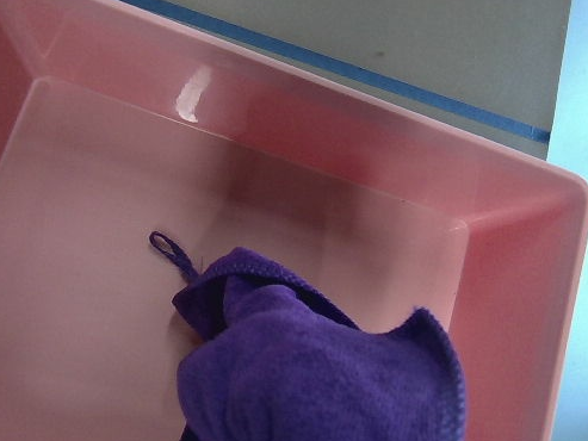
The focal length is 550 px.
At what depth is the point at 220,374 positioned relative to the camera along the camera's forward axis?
19.8cm

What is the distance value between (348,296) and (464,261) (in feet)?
0.286

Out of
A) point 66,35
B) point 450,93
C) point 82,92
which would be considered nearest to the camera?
point 66,35

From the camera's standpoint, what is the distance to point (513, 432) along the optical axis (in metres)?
0.291

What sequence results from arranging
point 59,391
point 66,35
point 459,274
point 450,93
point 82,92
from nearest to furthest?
point 66,35, point 59,391, point 82,92, point 459,274, point 450,93

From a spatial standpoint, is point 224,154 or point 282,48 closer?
point 224,154

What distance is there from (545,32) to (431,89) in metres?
0.112

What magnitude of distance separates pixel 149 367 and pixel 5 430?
3.34 inches

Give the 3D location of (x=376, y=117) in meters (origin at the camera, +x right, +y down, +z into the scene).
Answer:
(0.042, -0.052, 0.284)

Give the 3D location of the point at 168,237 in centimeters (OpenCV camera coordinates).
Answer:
(-7.7, 1.1, 33.8)

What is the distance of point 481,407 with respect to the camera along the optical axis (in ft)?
1.062

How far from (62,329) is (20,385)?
0.038 meters

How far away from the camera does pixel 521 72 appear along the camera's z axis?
1.391 feet

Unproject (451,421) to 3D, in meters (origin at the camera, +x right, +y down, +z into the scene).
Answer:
(0.046, 0.058, 0.160)

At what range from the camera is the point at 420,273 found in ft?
1.227

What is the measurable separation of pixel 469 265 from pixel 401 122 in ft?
0.465

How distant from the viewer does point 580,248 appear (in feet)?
0.956

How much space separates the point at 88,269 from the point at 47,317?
0.036 meters

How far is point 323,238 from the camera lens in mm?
362

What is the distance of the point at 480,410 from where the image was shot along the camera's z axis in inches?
12.75

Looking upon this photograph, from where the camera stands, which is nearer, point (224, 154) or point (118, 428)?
point (118, 428)

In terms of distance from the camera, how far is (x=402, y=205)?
1.246 ft

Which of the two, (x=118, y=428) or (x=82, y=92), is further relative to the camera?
(x=82, y=92)
